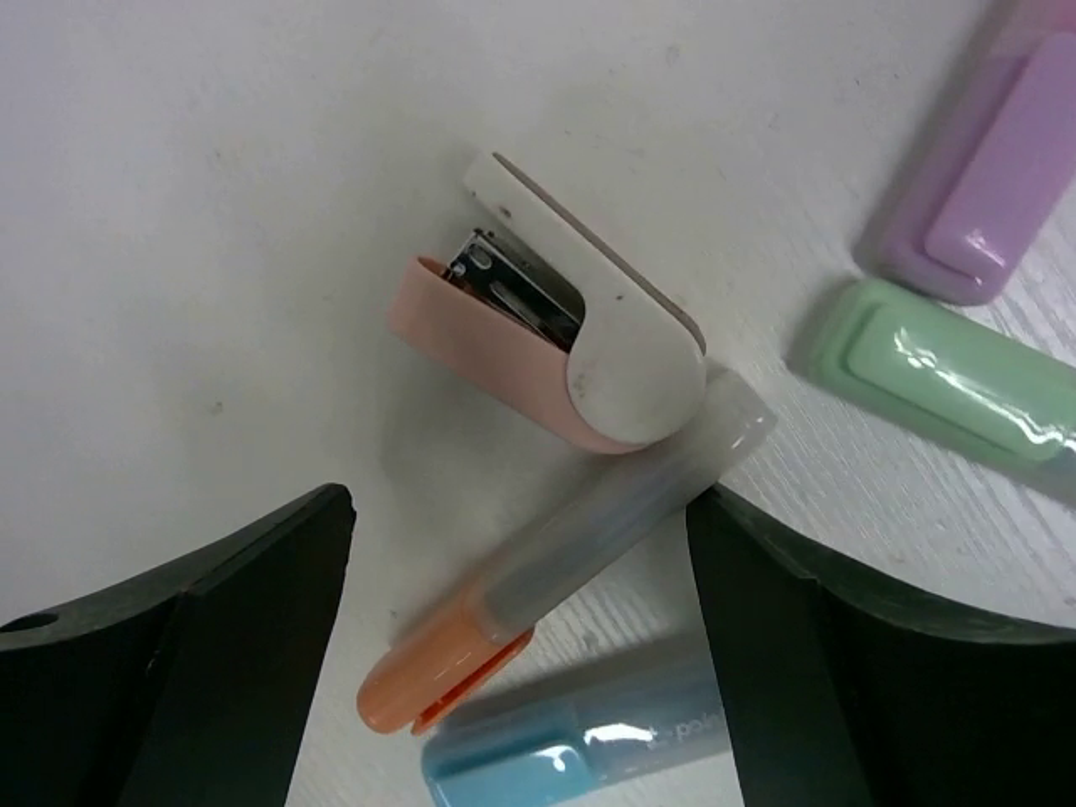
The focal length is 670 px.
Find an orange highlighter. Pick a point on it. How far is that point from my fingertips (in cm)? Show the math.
Where the fingertips would meet: pixel (518, 494), depth: about 14.9 cm
Orange highlighter: pixel (483, 626), depth: about 15.0 cm
Forward = object depth - fingertip depth = 15.0 - 14.9 = 0.1 cm
Right of the fingertips: about -0.8 cm
Down from the fingertips: about 3.0 cm
Distance = sqrt(forward^2 + right^2 + down^2) = sqrt(0.1^2 + (-0.8)^2 + 3.0^2) = 3.1 cm
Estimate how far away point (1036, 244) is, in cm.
13.0
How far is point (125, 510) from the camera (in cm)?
18.9
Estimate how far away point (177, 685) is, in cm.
7.9
